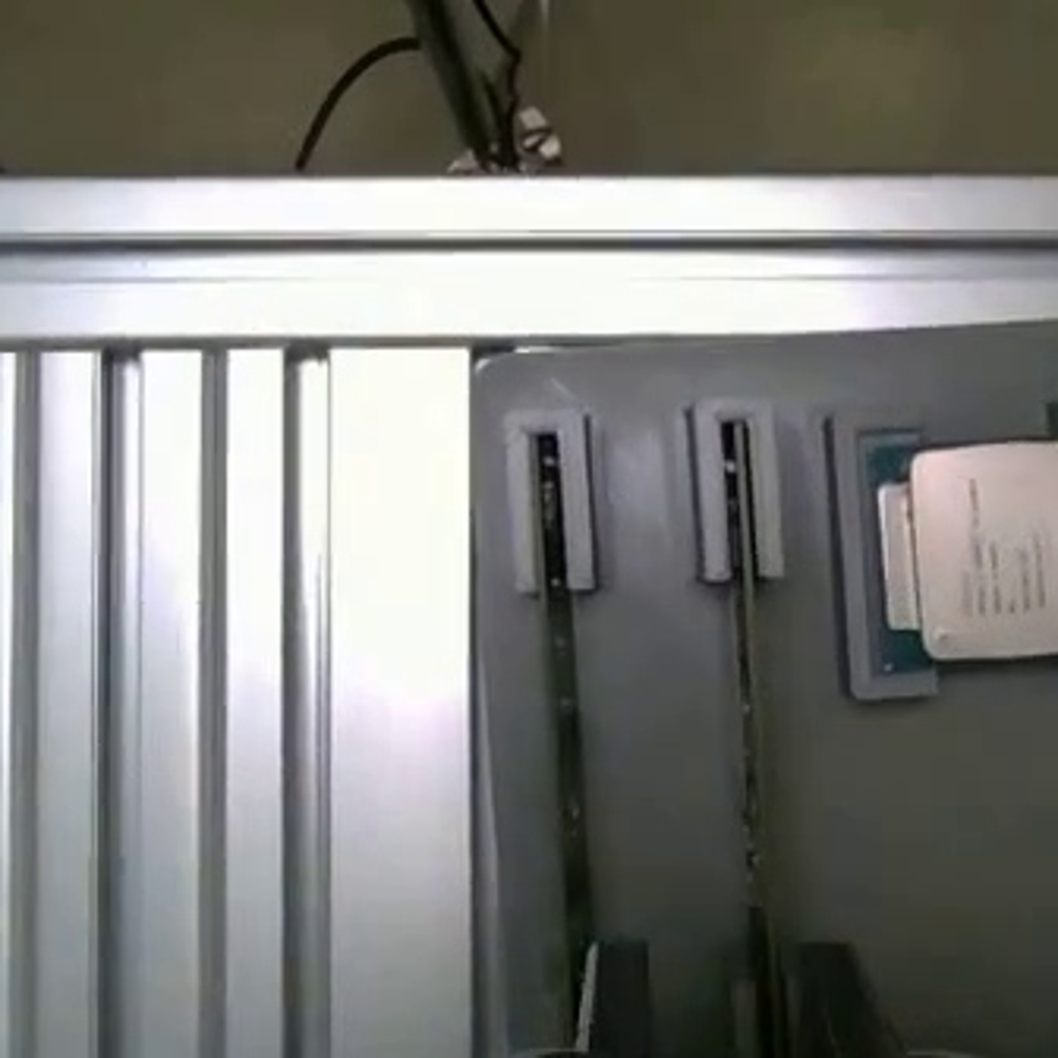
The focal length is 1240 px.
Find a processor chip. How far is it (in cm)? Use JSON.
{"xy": [1002, 517], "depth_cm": 24.4}
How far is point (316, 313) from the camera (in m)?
0.265
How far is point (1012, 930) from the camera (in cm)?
25.4
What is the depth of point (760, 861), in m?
0.252
